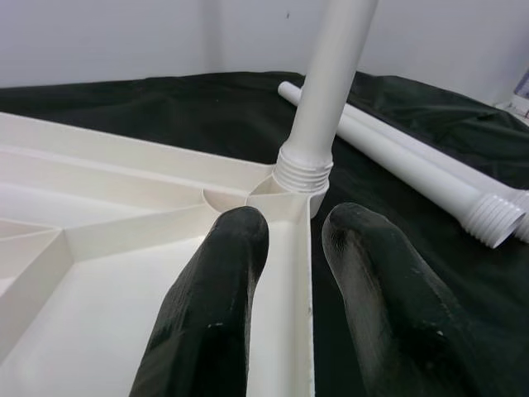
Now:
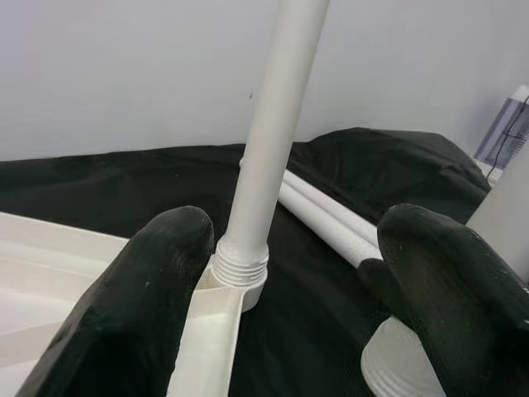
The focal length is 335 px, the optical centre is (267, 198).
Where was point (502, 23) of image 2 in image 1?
out of view
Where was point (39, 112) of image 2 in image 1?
[76, 30]
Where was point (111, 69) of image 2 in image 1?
out of view
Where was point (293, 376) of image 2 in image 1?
hidden
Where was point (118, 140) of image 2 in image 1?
[156, 63]
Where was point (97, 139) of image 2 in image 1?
[135, 62]
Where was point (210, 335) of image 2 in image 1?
[277, 238]
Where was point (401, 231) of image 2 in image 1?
on the gripper
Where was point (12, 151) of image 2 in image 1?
[53, 76]
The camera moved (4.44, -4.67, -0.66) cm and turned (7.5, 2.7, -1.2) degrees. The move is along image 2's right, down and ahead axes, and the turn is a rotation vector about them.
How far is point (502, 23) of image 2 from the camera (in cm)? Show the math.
Same point in image 1: out of view, so can't triangulate
Depth by eye ~ 82.8 cm
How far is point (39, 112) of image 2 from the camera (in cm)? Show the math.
Same point in image 1: (76, 30)
Lens distortion: small
Corrected for the turn = (76, 30) rotated by (-7.5, -2.7, 1.2) degrees = (69, 74)
Parallax in y = 74 - 112 = -38 px
Pixels from centre = 74 - 198 = -124 px
Depth = (focal length * move down - pixels from centre * move ahead) / parallax = (335 * (-4.67) - (-124) * (-0.66)) / (-38) = (-1564.45 - 81.84) / (-38) = -1646.29 / (-38) = 43.3 cm
